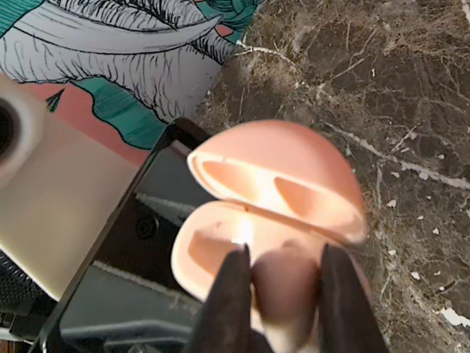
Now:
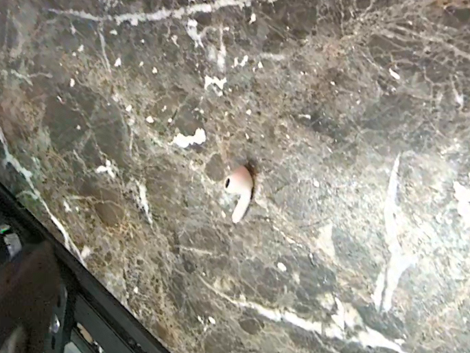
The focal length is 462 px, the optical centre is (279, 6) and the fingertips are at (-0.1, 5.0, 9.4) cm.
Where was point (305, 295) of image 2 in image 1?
out of view
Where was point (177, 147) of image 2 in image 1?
[443, 320]
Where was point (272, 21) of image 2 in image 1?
out of view
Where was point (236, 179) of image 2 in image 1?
out of view
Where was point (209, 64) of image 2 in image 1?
out of view
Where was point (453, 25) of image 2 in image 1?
out of view
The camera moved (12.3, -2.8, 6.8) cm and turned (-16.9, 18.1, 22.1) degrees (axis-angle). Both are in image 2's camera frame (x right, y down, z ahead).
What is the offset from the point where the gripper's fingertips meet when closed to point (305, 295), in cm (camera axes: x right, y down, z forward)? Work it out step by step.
In image 1: out of view, so can't triangulate
Estimated depth ≈ 25.1 cm
Right of the camera ≈ 1.4 cm
Down from the camera ≈ 14.7 cm
From the fingertips = (right, down, depth) − fingertips = (1.4, 14.7, 25.1) − (-0.1, 5.0, 9.4) = (1.5, 9.7, 15.7) cm
Would the fingertips close on that exact spot? no
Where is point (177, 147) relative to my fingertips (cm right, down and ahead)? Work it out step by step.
In image 1: (443, 320)
Lens distortion: small
With the camera's turn undone = (443, 320) rotated by (16.9, -18.1, -22.1) degrees = (345, 95)
Disparity in x = 345 − 177 = 168 px
Pixels from centre = 345 − 279 = 66 px
Depth = (focal length × move right − pixels from centre × move ahead) ÷ disparity = (462 × 12.3 − 66 × 6.8) ÷ 168 = (5682.6 − 448.8) ÷ 168 = 5233.8 ÷ 168 = 31.2 cm
Right of the camera ≈ -6.9 cm
Down from the camera ≈ 8.8 cm
From the fingertips = (right, down, depth) − fingertips = (-6.9, 8.8, 31.2) − (-0.1, 5.0, 9.4) = (-6.8, 3.8, 21.8) cm
Would the fingertips close on that exact spot? no
